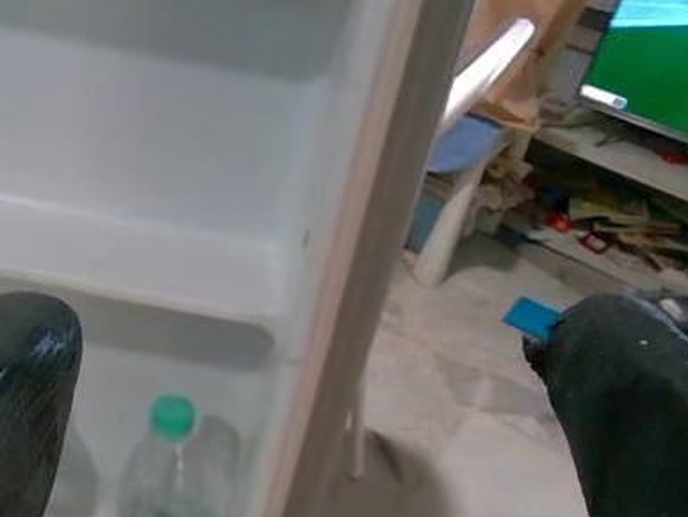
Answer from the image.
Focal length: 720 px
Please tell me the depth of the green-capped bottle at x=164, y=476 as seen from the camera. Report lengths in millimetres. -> ~502 mm
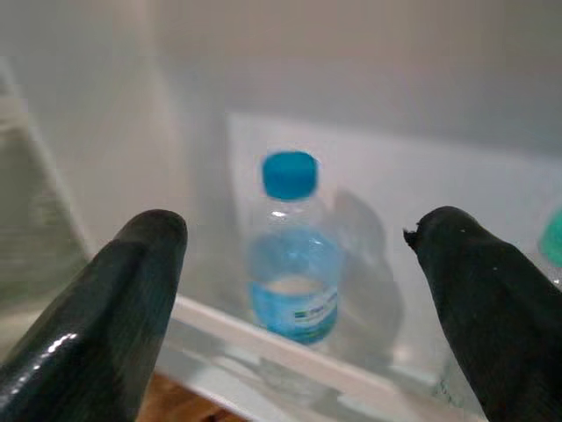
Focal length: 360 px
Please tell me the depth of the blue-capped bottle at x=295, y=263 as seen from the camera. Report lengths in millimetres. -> ~193 mm
